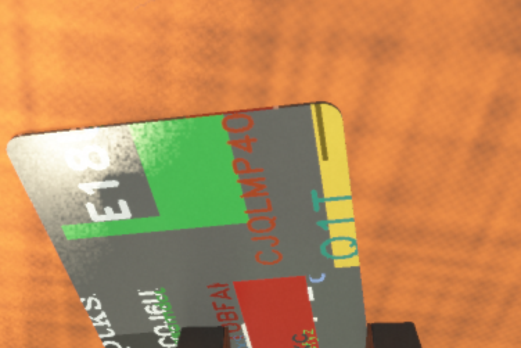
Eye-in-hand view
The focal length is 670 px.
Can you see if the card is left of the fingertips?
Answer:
Yes.
